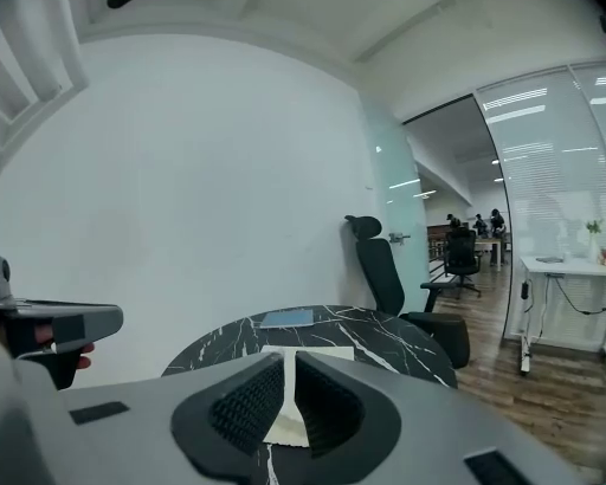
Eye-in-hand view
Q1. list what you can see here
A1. I can see gripper jaws, a table with a few flat items on it, black office chairs, a glass door, a white desk with a plant, and some people in the background.

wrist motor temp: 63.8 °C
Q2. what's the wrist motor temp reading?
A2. The wrist motor is at 63.8 °C.

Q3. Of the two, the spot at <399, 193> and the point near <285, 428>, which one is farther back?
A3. The spot at <399, 193>.

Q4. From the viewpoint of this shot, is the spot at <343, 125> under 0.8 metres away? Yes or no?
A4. No.

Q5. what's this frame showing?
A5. A wide-angle gripper view of an office room, with the dark jaws over a small table and an open glass door leading to a larger workspace.

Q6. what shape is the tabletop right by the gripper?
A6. Round

